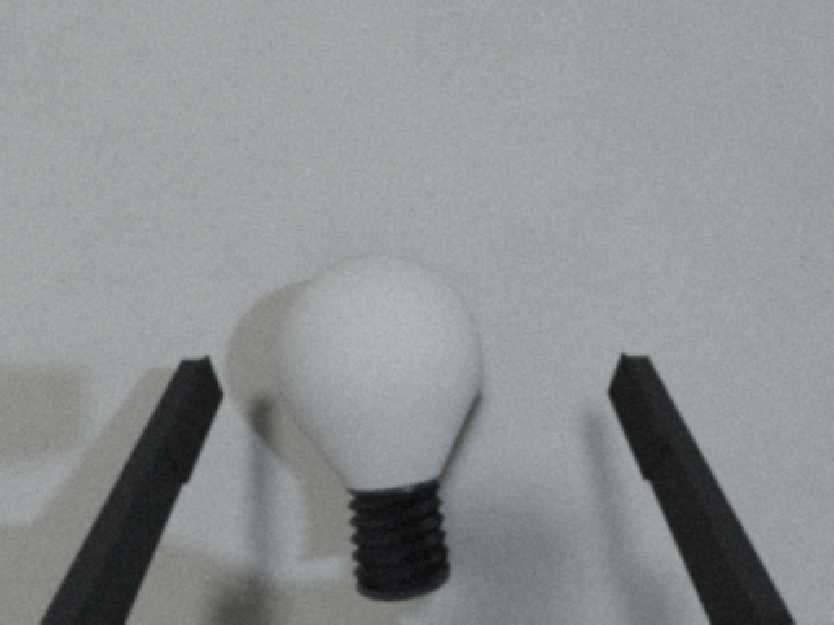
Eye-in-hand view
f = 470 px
- Identify whether the spot at 105,209 is left or right of the gripper in the image.
- left
- gripper pushed 3 cm where it points... still short of the spot at 105,209? Yes or no?
- yes
- The spot at 54,140 - right of the hand or not? Yes or no?
- no
